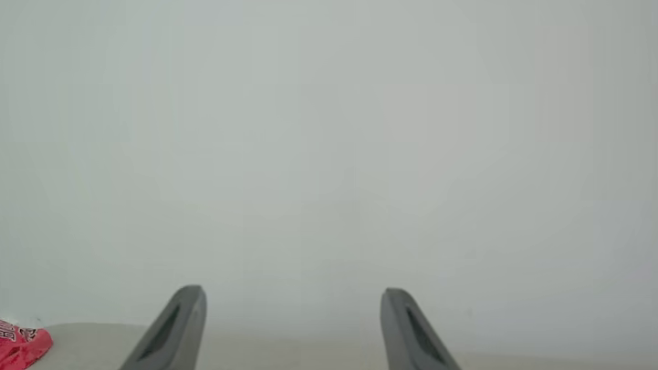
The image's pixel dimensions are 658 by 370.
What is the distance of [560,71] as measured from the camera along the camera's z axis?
0.53 meters

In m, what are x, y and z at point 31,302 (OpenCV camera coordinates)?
(-0.718, 0.280, 1.002)

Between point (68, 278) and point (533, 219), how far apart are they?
91.6 centimetres

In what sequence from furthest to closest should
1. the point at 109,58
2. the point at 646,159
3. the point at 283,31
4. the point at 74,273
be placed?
the point at 74,273 → the point at 109,58 → the point at 283,31 → the point at 646,159

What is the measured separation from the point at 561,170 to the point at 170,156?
0.58 meters

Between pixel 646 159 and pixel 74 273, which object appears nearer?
pixel 646 159

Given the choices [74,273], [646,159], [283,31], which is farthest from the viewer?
[74,273]

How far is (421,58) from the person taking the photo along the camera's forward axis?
22.73 inches

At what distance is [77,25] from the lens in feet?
2.41

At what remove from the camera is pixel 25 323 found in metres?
1.02

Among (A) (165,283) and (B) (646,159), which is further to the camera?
(A) (165,283)

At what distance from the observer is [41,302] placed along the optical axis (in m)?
0.99

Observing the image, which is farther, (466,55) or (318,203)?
(318,203)

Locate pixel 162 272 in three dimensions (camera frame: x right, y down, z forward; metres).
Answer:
(-0.324, 0.169, 0.837)

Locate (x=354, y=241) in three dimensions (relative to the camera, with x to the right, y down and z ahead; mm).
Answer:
(36, 88, 681)

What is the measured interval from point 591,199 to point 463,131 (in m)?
0.17

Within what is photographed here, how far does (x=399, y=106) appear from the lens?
23.68 inches

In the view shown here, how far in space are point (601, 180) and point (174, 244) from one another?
66.6cm

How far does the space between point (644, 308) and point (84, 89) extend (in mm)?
905

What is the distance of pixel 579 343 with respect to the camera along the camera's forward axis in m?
0.61

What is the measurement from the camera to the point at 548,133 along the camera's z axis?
21.72 inches

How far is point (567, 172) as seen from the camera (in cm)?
55.7

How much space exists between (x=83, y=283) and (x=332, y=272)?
0.58 metres
